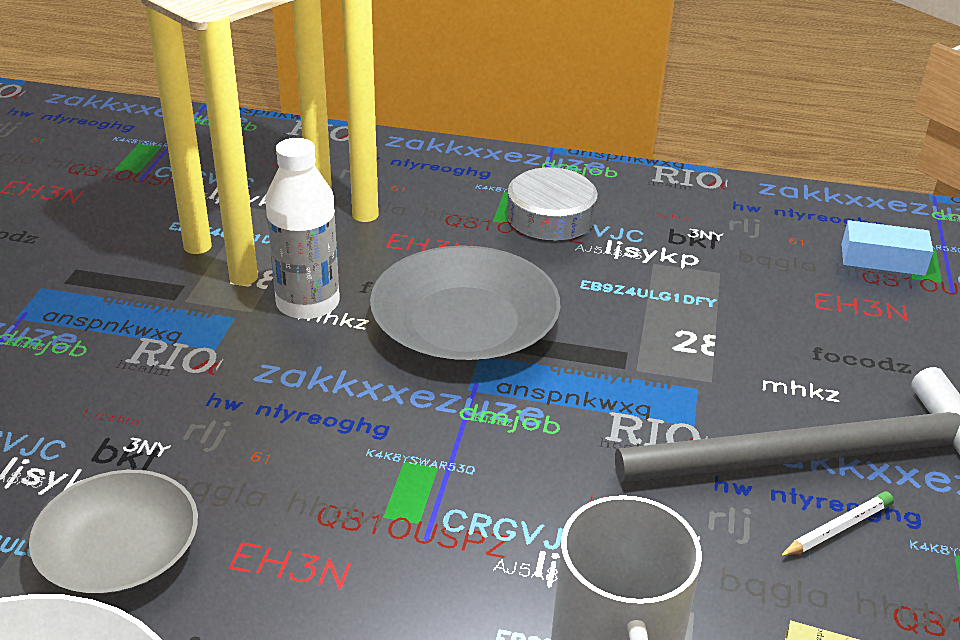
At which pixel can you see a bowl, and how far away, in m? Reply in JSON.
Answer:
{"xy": [113, 531], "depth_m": 0.784}

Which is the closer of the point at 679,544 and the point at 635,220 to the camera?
the point at 679,544

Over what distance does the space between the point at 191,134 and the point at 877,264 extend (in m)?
0.625

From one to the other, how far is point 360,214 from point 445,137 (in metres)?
0.185

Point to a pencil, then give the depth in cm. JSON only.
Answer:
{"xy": [840, 523], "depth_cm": 79.9}

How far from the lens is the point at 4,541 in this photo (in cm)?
78.0

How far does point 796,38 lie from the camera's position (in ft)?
10.393

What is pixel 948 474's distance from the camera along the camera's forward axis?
2.802ft

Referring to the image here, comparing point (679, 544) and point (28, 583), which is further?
point (28, 583)

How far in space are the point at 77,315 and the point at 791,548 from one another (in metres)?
0.606

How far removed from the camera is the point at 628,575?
0.728 m

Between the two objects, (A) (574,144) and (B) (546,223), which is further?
(A) (574,144)

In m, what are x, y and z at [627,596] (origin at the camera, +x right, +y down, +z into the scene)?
(0.095, 0.177, 0.740)

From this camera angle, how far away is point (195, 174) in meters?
1.007

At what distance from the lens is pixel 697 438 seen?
0.877 meters

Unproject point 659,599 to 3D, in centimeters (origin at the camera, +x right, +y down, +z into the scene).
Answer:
(9.8, 15.2, 62.9)

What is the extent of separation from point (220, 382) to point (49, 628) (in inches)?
11.31

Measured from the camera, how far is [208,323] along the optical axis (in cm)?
97.3

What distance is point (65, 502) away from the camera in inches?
31.03
